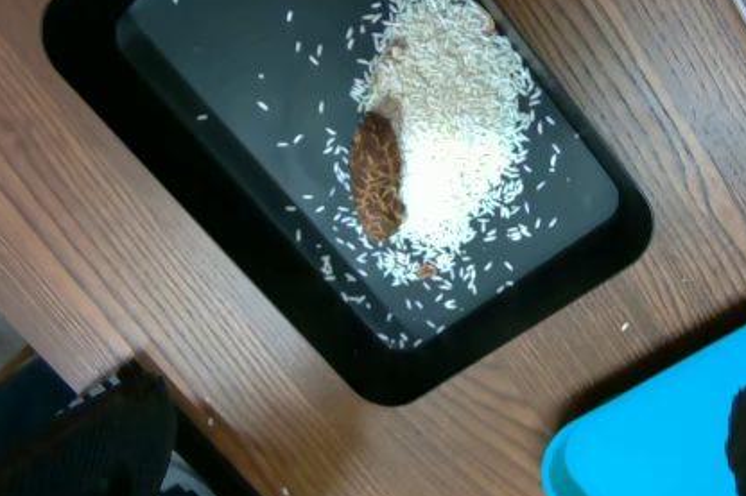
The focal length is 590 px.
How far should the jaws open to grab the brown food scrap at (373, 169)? 25 millimetres.
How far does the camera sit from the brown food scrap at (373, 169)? 293 millimetres.
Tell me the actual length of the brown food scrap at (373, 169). 67 millimetres.
